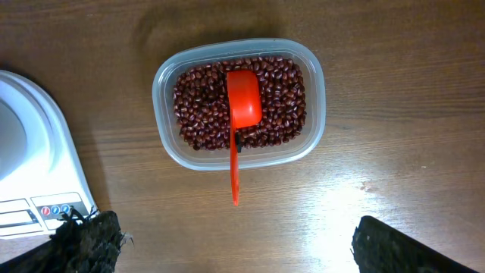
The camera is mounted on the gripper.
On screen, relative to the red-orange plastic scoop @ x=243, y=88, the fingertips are lower.
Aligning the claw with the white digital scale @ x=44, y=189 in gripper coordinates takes 26 cm to the left and 12 cm down.
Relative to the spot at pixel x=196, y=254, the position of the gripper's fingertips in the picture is higher.
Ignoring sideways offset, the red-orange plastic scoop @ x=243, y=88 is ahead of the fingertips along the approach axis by 16 cm.
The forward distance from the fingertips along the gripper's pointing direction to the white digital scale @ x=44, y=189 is 18 cm.
